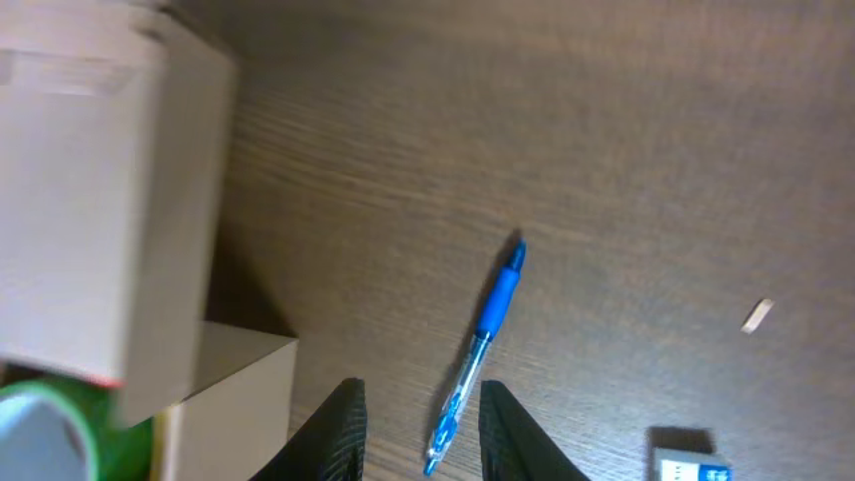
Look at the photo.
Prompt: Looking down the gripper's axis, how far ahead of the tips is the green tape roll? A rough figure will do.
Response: 4 inches.

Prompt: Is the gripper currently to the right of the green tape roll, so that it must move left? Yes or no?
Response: Yes.

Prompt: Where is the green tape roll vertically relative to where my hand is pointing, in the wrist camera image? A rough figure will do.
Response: Down by 6 inches.

